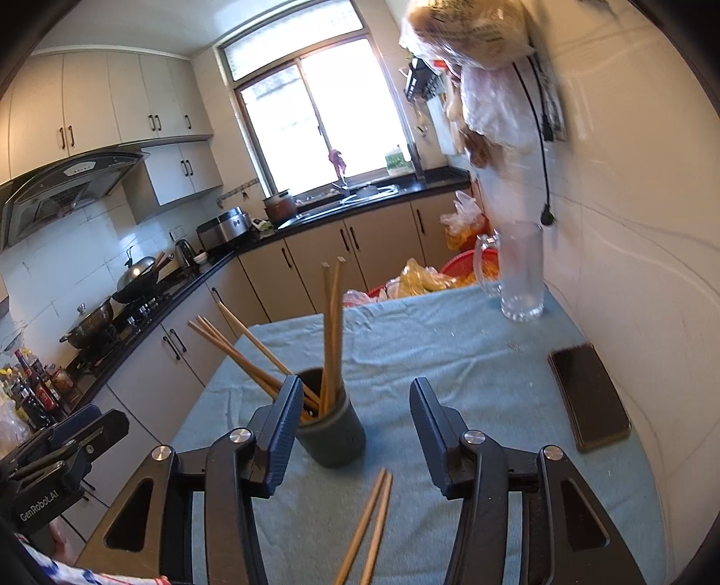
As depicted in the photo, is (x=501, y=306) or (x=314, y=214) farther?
(x=314, y=214)

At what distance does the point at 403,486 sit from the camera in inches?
9.81

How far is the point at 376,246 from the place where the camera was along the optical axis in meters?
1.468

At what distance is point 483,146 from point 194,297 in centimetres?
143.2

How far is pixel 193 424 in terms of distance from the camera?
41.6cm

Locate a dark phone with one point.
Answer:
[587, 396]

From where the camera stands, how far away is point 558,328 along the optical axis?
0.354 m

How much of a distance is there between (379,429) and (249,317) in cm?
149.3

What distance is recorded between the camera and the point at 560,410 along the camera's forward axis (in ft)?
0.811

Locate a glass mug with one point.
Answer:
[517, 274]

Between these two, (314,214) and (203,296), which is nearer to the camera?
(203,296)

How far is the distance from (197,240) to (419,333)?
6.835ft

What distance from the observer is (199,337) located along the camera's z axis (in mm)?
1206

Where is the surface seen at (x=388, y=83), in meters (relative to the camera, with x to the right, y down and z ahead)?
(0.222, -1.537, 1.387)

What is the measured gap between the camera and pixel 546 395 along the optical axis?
0.274 meters

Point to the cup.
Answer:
(333, 432)

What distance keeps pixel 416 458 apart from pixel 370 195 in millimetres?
1421

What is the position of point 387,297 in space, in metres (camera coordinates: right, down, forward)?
(0.112, -0.048, 0.949)

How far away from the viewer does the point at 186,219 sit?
5.938ft

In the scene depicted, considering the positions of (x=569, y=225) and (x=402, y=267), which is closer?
(x=569, y=225)
